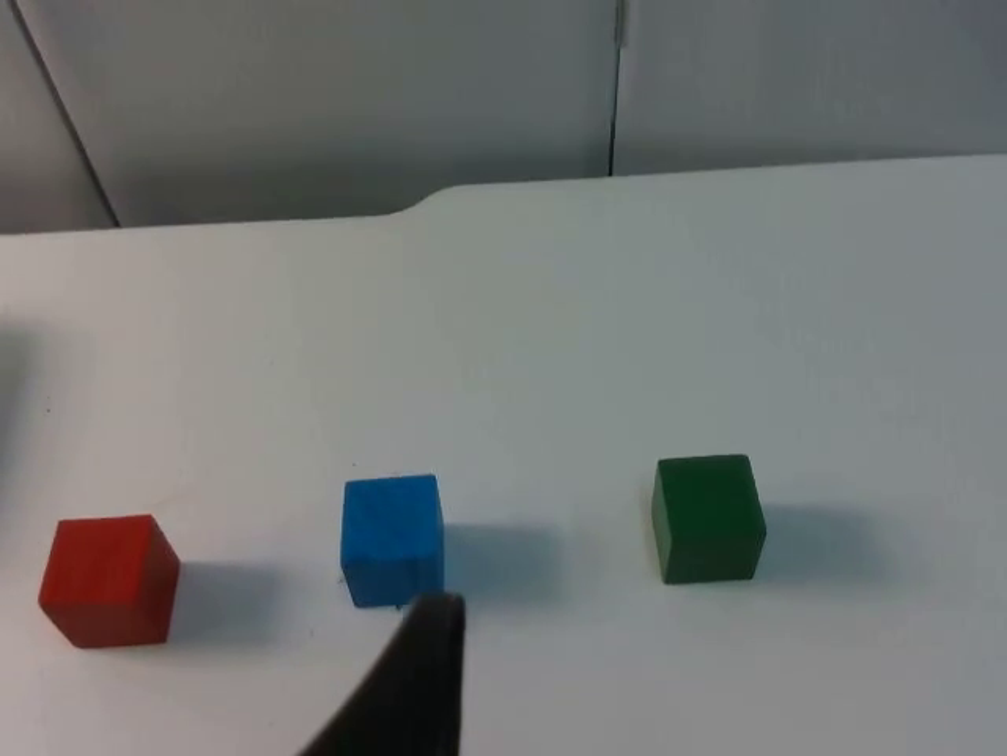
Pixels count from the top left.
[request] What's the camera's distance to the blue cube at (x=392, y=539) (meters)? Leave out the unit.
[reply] 0.486
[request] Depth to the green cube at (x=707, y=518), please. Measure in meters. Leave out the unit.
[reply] 0.486
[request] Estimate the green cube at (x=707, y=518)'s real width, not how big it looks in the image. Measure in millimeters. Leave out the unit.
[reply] 63
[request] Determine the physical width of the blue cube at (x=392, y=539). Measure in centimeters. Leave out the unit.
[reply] 5.3
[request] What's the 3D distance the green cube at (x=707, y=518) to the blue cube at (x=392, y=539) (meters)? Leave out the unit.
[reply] 0.160
